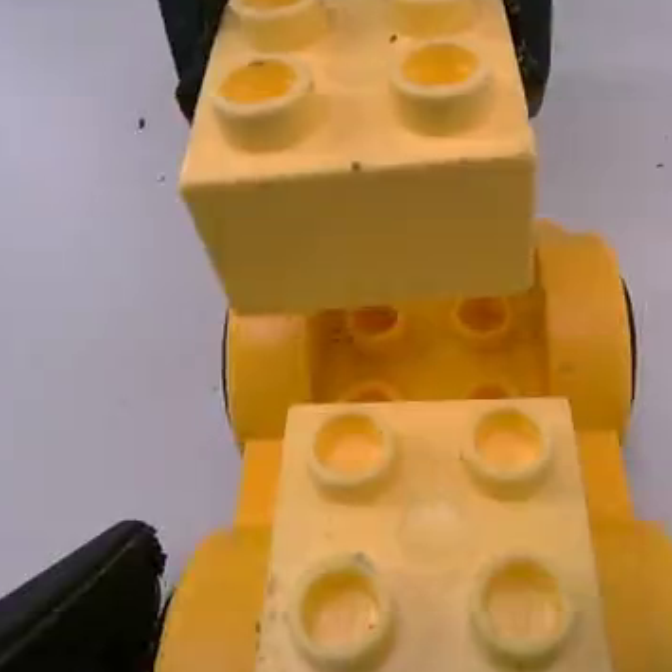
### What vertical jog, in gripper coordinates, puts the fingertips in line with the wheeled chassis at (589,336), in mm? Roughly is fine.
up by 23 mm

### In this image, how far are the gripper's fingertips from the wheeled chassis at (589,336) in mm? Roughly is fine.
35 mm

